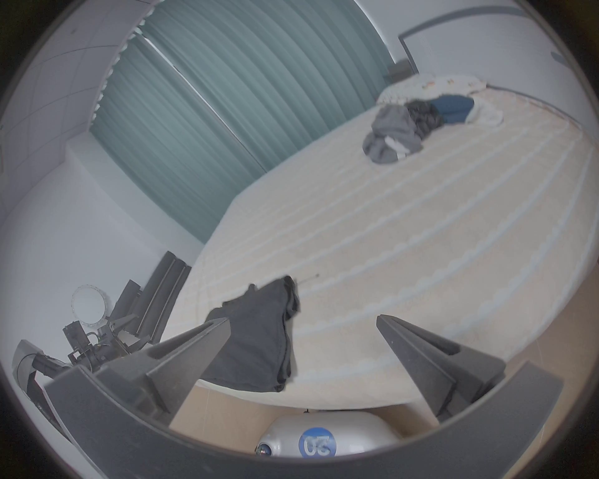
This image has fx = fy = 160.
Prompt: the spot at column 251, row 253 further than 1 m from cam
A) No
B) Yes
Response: A

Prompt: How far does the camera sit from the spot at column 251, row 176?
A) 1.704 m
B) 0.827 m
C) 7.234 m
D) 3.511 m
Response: A

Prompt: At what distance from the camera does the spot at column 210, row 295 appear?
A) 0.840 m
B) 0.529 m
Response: B

